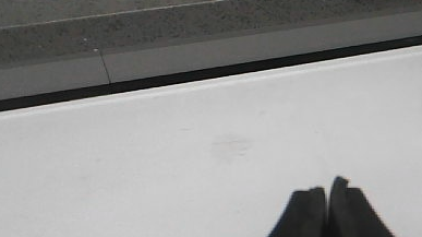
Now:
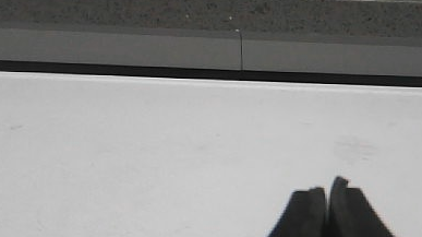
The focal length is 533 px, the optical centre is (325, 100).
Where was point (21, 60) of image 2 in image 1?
out of view
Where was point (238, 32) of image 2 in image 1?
[96, 51]
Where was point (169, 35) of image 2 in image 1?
[26, 65]
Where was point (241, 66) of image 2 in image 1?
[109, 79]
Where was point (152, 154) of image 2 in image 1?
[36, 196]
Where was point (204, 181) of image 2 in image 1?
[93, 213]
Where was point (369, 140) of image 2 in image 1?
[242, 134]
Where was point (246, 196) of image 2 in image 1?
[136, 218]
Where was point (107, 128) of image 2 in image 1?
out of view
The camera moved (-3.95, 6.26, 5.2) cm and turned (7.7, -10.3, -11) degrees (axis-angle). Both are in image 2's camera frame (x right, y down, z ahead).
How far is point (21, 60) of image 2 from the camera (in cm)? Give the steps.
Match in image 1: out of view, so can't triangulate
Depth: about 58.3 cm
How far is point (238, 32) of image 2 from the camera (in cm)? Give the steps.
Match in image 1: (96, 51)
Lens distortion: small
Without the rotation = (96, 51) rotated by (-7.7, 10.3, 11) degrees = (209, 92)
Disparity in y = 92 - 32 = 60 px
Pixels from centre = 92 - 100 = -8 px
Depth = (focal length * move down - pixels from centre * move ahead) / disparity = (533 * 6.26 - (-8) * 5.2) / 60 = (3336.58 - (-41.6)) / 60 = 3378.18 / 60 = 56.3 cm
